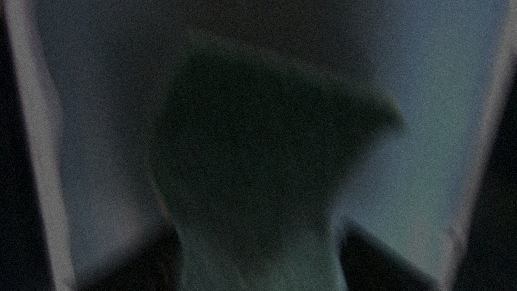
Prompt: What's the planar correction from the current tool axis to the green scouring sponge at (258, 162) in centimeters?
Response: right by 0.0 cm; up by 3.2 cm

